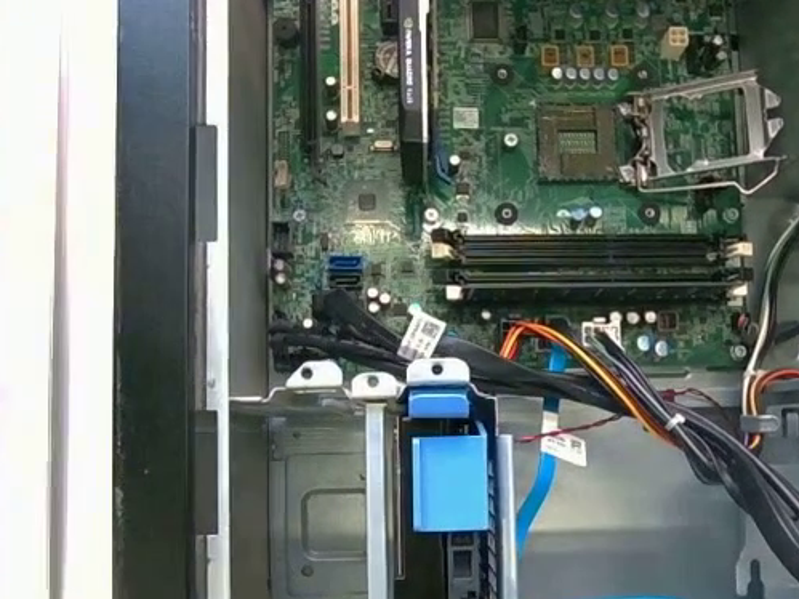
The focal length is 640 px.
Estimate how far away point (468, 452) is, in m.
0.18
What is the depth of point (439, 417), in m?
0.18
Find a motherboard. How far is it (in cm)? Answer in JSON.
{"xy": [453, 143], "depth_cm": 32.7}
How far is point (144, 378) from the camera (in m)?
0.16
